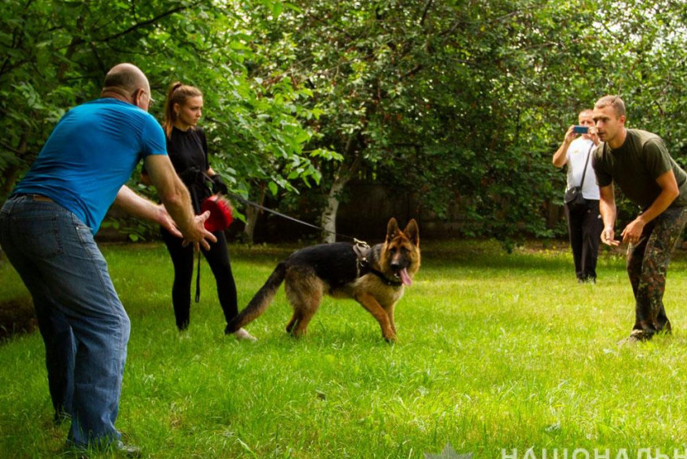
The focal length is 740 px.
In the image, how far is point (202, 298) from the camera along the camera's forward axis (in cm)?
955

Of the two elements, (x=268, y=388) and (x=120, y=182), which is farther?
(x=268, y=388)

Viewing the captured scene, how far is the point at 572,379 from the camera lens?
4.97m

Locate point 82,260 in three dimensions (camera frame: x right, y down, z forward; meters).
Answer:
(-1.28, 0.15, 3.63)

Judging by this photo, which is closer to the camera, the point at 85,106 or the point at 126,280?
the point at 85,106

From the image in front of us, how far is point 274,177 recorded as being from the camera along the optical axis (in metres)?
8.11

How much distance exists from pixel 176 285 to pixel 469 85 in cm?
971

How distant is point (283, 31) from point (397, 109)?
2870mm

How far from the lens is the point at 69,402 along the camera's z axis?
4.35 m

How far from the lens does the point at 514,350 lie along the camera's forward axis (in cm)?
601

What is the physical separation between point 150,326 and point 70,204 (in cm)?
397

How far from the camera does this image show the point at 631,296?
9361mm

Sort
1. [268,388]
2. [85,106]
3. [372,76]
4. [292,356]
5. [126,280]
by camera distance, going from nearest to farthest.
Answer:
[85,106] → [268,388] → [292,356] → [126,280] → [372,76]

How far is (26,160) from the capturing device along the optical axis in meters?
7.27

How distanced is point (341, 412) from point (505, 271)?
9970mm

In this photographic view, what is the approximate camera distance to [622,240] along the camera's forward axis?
648cm

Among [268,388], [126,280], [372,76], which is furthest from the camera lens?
[372,76]

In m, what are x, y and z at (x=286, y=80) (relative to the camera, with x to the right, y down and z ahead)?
(-0.63, -1.63, 8.22)

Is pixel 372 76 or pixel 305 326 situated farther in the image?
pixel 372 76

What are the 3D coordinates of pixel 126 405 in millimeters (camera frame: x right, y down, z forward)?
(-1367, 1105, 4647)

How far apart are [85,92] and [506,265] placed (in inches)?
391

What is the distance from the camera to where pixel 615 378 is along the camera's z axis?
5016 millimetres

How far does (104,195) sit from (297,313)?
286cm
